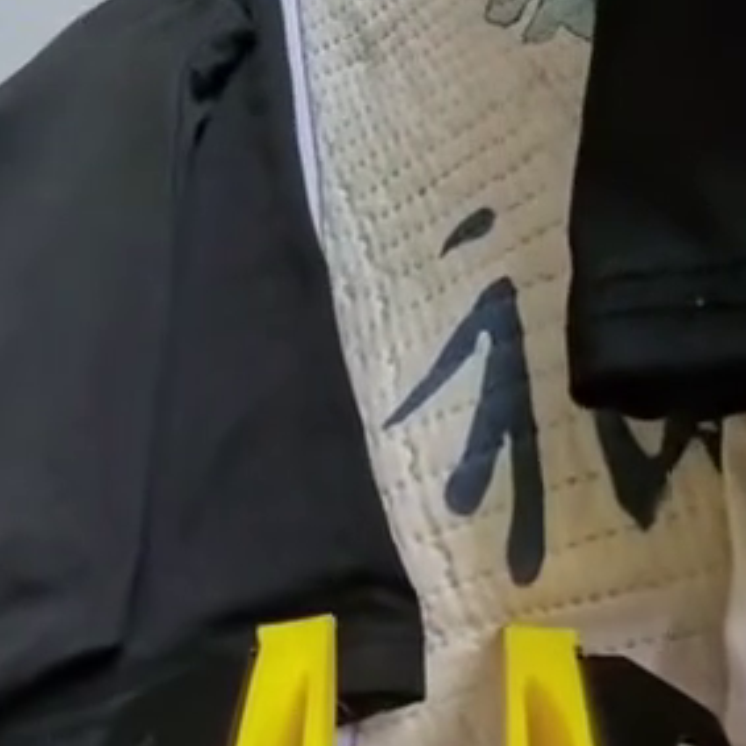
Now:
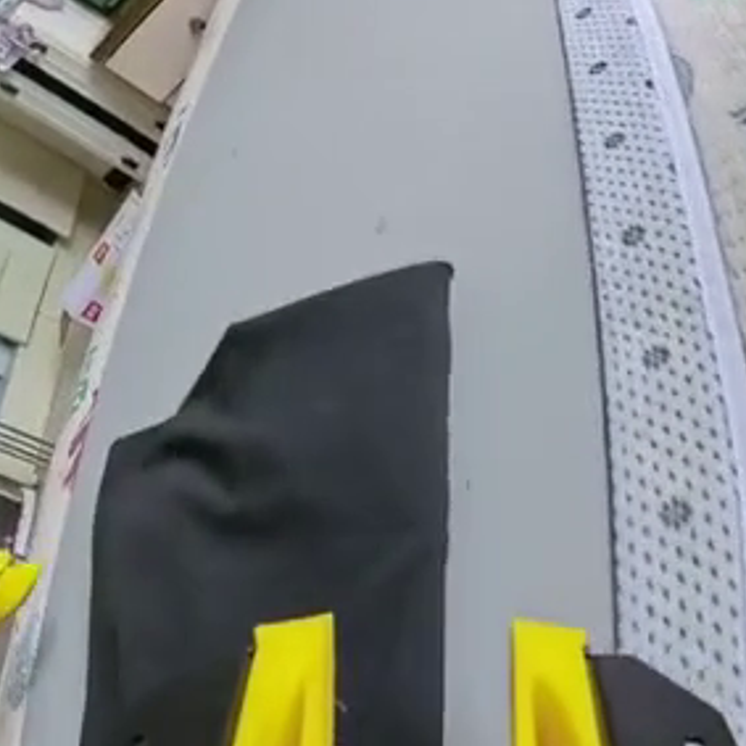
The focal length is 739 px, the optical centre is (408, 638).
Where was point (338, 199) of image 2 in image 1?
out of view
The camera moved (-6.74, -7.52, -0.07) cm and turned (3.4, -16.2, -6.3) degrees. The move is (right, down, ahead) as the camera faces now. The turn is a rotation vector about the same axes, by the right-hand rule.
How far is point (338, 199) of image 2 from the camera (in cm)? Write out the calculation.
Same point in image 1: out of view, so can't triangulate
Estimated depth ≈ 40.5 cm
